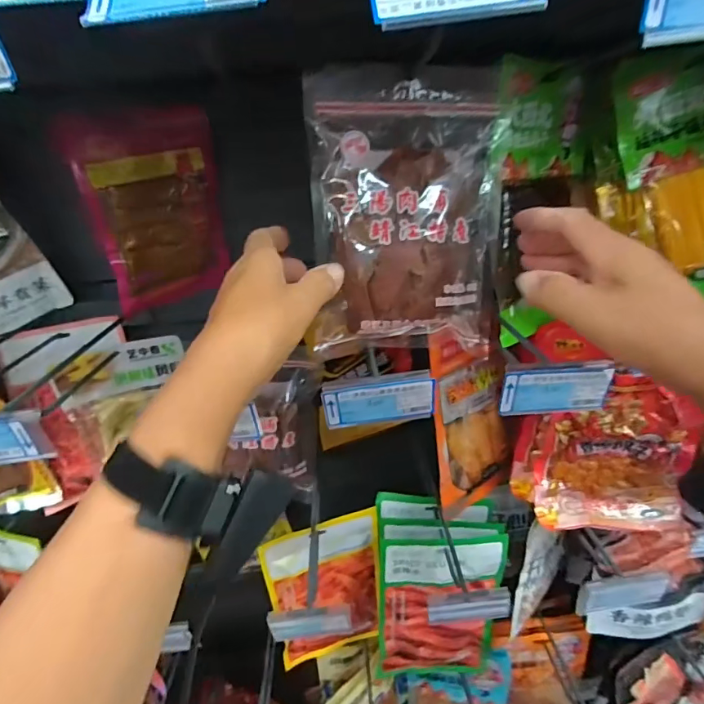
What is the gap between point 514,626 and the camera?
0.650 m

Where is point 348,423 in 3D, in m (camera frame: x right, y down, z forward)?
(-0.003, 0.057, 0.365)

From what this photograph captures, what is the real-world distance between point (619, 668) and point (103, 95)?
1.054 metres

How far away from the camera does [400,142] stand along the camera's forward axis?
1.335 feet

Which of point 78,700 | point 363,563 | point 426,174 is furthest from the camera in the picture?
point 363,563

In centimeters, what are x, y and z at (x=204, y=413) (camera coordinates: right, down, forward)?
(-7.9, 3.3, 24.8)

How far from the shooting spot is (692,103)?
470 mm

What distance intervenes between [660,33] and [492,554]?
0.532 m

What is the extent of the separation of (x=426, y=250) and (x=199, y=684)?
108.4 cm

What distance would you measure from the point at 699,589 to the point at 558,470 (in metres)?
0.343

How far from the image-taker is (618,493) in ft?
1.821

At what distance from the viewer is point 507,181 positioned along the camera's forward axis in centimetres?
45.8

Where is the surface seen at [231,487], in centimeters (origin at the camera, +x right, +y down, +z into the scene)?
(-7.1, 8.0, 27.1)

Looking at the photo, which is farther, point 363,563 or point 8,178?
point 363,563

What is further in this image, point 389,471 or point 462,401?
point 389,471

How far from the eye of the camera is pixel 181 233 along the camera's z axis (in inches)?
22.78

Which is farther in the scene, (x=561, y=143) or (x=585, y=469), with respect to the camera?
(x=585, y=469)

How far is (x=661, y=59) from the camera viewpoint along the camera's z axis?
441 millimetres

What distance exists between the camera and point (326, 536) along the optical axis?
1.989 ft

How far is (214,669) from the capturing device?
3.344 feet

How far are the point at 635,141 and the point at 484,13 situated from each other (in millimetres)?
342

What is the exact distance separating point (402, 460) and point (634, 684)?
495 mm

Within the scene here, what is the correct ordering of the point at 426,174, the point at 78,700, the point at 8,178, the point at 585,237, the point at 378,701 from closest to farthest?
the point at 78,700 < the point at 585,237 < the point at 426,174 < the point at 8,178 < the point at 378,701
